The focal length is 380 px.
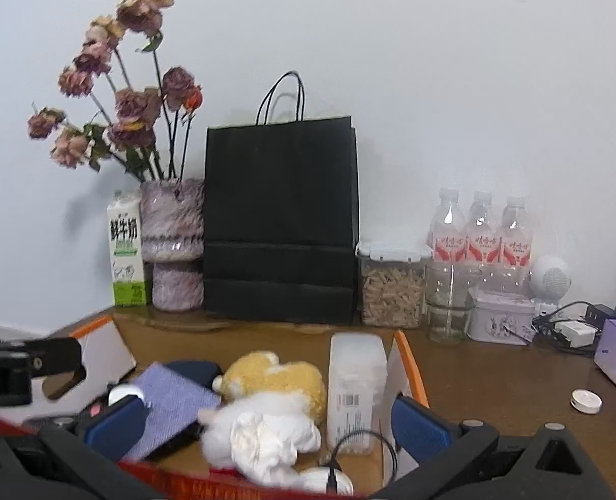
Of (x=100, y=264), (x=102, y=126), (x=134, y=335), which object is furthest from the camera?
(x=100, y=264)

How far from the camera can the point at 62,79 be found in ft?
1.794

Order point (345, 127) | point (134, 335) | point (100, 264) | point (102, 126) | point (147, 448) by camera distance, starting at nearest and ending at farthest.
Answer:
point (147, 448) < point (134, 335) < point (345, 127) < point (102, 126) < point (100, 264)

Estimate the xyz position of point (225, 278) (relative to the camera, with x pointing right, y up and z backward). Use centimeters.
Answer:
(-14.2, -4.9, -63.9)

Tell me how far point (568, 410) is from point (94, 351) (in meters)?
0.534

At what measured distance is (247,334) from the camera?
0.389 meters

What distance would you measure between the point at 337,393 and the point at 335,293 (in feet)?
1.093

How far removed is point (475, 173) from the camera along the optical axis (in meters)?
0.636

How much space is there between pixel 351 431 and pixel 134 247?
0.594 metres

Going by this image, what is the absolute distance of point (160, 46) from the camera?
0.729 meters

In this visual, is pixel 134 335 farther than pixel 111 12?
No

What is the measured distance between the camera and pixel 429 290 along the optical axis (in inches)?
22.55

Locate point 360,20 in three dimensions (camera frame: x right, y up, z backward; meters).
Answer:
(0.112, 0.454, -0.639)

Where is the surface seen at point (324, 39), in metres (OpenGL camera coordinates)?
(0.041, 0.415, -0.660)

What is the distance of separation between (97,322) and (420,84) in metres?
0.649

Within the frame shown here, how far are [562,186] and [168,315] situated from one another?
30.93 inches

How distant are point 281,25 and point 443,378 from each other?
0.692m

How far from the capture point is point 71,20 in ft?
2.524

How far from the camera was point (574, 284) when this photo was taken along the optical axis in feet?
2.002

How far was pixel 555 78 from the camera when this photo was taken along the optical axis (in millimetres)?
570

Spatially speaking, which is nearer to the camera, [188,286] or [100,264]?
[188,286]

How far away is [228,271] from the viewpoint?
0.637m

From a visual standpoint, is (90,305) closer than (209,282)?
No
